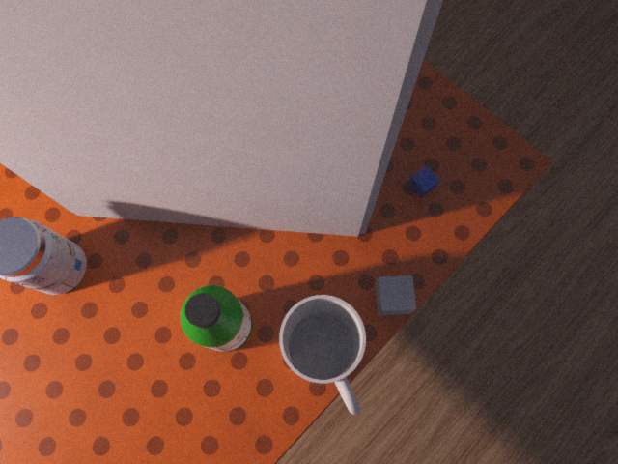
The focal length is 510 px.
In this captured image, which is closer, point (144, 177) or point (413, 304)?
point (144, 177)

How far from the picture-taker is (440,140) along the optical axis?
2.129ft

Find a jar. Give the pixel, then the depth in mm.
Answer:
[39, 257], 508 mm

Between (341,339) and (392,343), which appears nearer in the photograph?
(341,339)

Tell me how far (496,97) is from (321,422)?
1031 millimetres

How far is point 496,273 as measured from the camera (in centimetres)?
133.9

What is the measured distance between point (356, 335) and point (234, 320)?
129 millimetres

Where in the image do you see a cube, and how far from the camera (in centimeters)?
(395,295), 55.6 centimeters

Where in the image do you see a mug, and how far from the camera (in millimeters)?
(323, 342), 576 millimeters

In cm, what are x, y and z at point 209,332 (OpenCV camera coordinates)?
(-9.3, 9.3, 47.2)

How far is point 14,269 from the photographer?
19.60 inches

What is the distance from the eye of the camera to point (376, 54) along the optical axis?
27.5 centimetres

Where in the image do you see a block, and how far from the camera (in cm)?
(424,182), 60.7 cm

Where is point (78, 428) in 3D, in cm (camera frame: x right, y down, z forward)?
(-25.2, 21.5, 55.8)

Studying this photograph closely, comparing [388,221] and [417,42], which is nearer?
[417,42]

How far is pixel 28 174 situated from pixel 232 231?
0.224 m

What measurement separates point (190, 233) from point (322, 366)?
0.223 metres

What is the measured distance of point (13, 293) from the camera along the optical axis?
0.601 metres

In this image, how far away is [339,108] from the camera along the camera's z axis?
332mm

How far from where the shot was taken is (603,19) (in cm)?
155.4

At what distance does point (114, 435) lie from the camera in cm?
55.5
